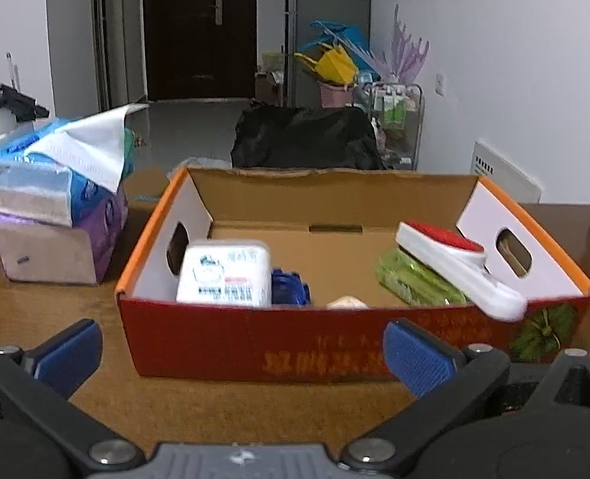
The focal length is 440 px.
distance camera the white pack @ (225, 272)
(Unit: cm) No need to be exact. Maybe 30cm.
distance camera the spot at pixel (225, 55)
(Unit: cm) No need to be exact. Maybe 426cm.
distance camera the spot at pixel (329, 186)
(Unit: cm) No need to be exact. Maybe 46cm.
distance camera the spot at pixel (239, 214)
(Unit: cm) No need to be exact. Maybe 47cm.
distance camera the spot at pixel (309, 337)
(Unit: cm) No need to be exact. Maybe 26cm.
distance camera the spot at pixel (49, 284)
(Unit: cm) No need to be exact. Maybe 36cm.
